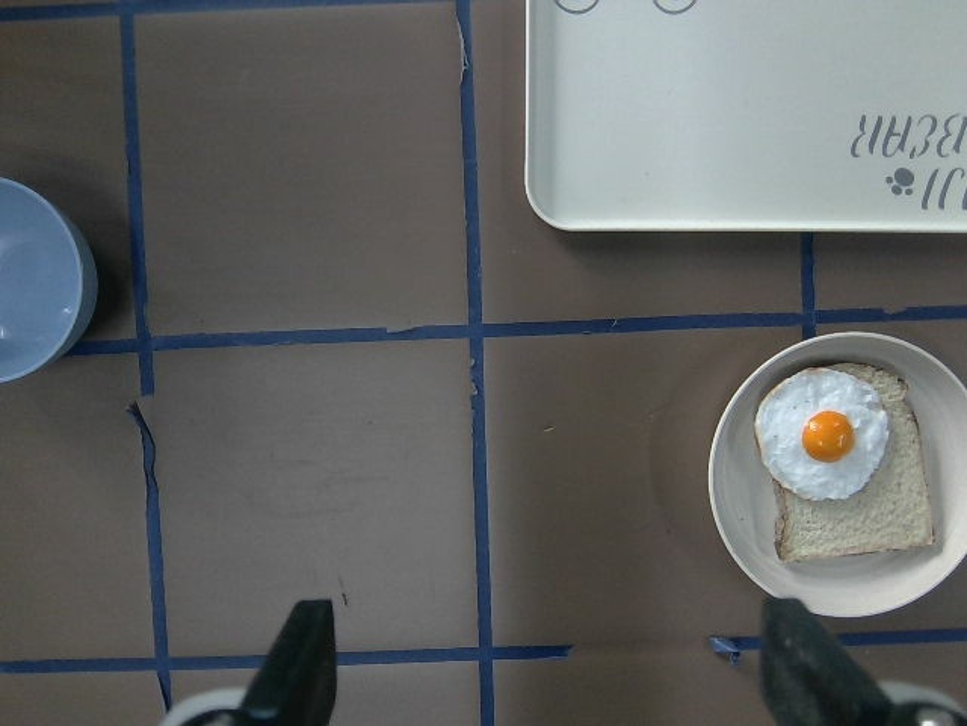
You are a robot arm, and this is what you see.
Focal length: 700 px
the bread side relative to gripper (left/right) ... Right
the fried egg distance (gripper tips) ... 383 mm
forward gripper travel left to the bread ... 326 mm
